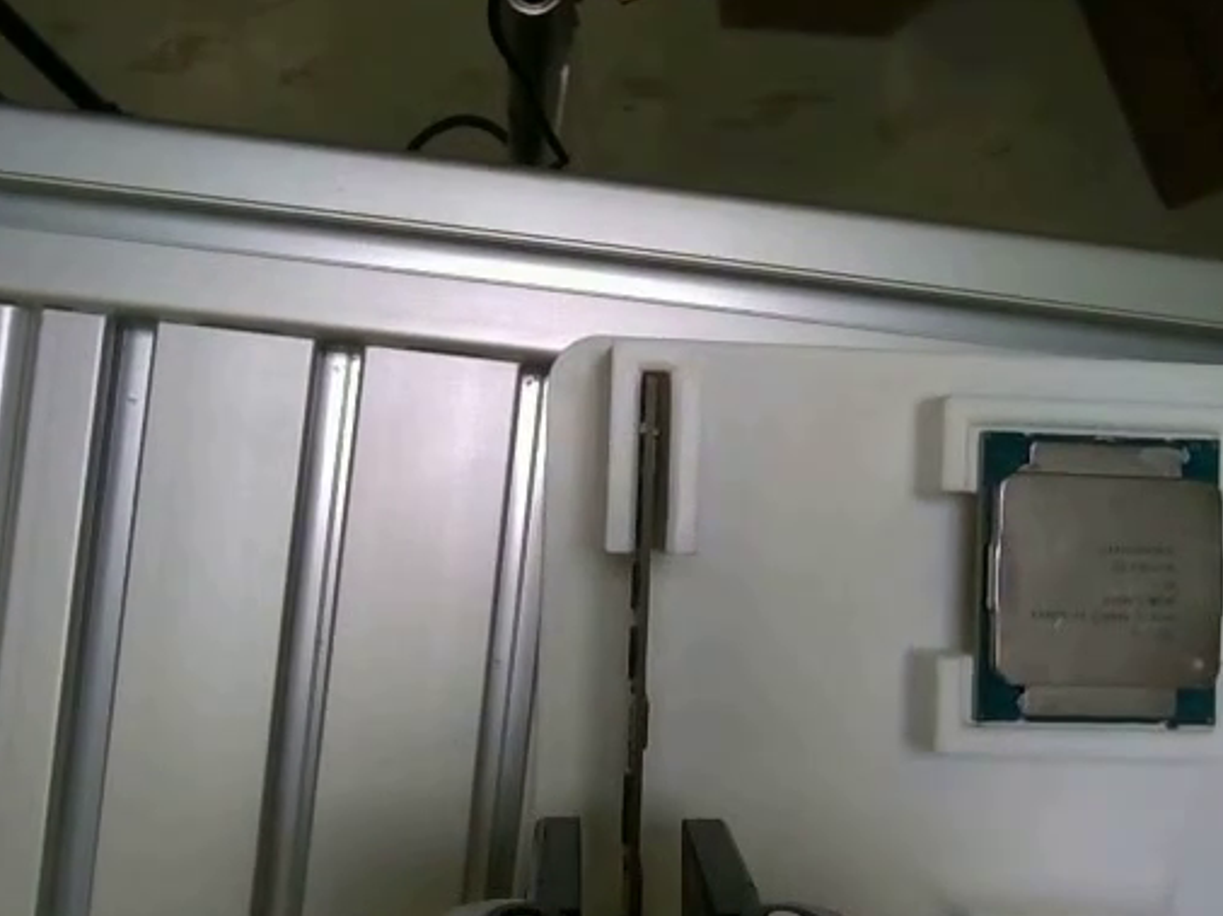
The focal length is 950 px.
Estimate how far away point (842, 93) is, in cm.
108.4
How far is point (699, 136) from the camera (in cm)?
106.6
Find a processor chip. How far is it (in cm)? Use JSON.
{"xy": [1105, 566], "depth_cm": 16.9}
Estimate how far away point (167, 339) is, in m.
0.18
